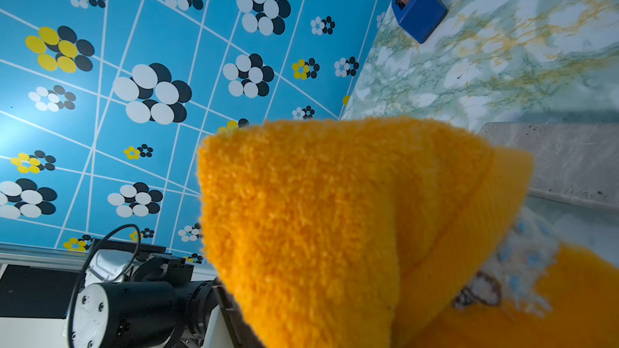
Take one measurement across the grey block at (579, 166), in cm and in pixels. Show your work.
True size ~ 7.1 cm
Opposite edges: (579, 205), (580, 124)
Size in pixels = sqrt((580 - 579)**2 + (205 - 124)**2) = 81 px
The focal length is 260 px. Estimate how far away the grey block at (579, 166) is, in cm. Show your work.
Depth = focal length * true size / size in pixels = 260 * 7.1 / 81 = 22.8 cm
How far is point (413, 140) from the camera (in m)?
0.062
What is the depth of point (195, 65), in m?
0.605
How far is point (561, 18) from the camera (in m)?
0.293
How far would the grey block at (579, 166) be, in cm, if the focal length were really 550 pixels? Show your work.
Depth = focal length * true size / size in pixels = 550 * 7.1 / 81 = 48.2 cm
